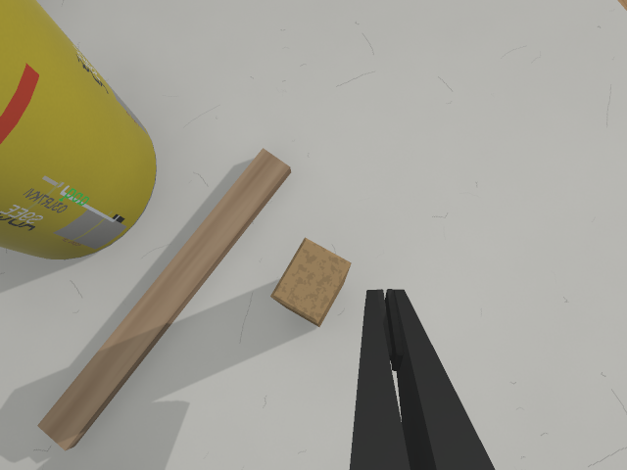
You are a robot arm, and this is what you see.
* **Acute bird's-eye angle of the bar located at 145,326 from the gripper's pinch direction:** 52 degrees
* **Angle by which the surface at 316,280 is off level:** 0 degrees
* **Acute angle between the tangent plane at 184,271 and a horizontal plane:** 0 degrees
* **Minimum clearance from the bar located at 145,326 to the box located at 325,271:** 3 cm
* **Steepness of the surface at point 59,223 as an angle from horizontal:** 90 degrees
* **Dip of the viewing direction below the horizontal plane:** 77 degrees
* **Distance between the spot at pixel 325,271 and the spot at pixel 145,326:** 9 cm
